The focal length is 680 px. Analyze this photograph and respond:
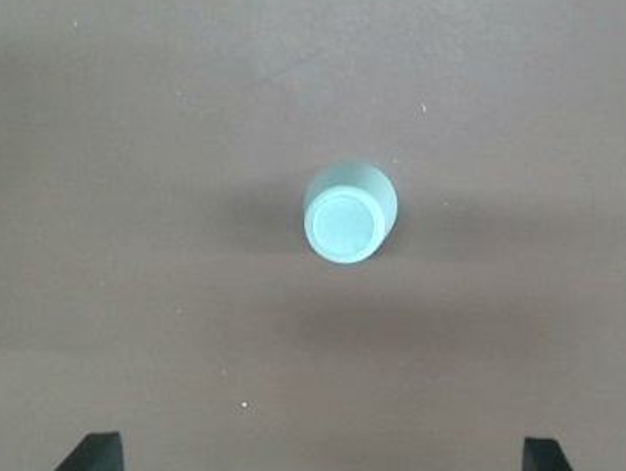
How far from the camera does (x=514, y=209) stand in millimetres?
541

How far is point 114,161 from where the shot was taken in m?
0.57

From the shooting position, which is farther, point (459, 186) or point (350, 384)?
point (350, 384)

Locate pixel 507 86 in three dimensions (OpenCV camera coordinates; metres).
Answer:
(0.155, -0.118, 0.522)

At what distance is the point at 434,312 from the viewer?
1.859ft

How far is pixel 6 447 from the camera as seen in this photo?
0.64 meters

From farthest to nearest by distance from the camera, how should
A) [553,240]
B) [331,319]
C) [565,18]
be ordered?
[331,319] > [553,240] > [565,18]

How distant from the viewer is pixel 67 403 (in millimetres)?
621

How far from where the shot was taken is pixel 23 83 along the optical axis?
22.27 inches

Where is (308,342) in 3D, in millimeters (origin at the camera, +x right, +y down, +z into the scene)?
(-3, 90, 584)

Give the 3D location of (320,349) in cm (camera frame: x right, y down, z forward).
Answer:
(0.8, 9.7, 58.4)

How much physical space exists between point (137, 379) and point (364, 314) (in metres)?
0.21

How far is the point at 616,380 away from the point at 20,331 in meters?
0.52

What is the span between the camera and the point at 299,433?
0.60 metres

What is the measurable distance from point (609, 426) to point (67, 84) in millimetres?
538

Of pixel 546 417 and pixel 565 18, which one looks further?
pixel 546 417

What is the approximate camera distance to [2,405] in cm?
62.8

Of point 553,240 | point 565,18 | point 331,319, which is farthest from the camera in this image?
point 331,319

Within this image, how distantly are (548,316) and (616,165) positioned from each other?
0.14m

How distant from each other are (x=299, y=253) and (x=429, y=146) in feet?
0.46

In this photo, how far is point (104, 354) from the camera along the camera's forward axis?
0.61 metres

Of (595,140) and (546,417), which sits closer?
(595,140)

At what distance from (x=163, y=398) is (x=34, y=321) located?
0.13 m
